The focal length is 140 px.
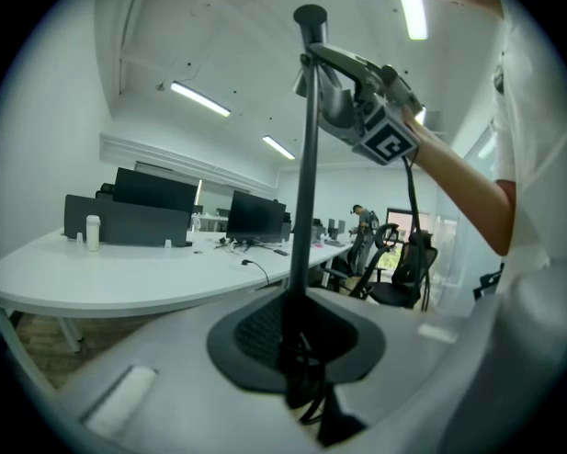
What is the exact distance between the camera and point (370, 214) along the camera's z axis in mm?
2108

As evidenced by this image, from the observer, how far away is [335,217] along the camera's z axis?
397.9 centimetres

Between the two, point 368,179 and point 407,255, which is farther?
point 368,179

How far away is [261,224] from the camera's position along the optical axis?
128.3cm

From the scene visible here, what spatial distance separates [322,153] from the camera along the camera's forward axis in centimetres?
415.5

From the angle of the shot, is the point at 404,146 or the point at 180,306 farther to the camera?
the point at 180,306

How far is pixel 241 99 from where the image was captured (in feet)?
7.623

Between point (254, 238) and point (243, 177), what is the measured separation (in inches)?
136.09

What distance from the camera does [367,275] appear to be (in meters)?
0.682

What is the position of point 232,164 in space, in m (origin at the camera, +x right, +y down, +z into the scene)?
(-1.629, -1.971, 3.989)

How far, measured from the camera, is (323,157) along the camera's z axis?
163.77 inches

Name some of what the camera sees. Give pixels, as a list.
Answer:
- pole (305, 175)

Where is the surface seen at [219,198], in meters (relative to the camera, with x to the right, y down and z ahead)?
(-2.043, -0.881, 4.132)

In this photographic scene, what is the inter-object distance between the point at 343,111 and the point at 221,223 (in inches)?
152.75

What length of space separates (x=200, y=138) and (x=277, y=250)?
3.889 m

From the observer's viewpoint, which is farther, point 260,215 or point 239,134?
point 239,134

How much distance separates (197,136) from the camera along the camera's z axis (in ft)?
9.816

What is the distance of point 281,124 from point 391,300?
419.8 centimetres
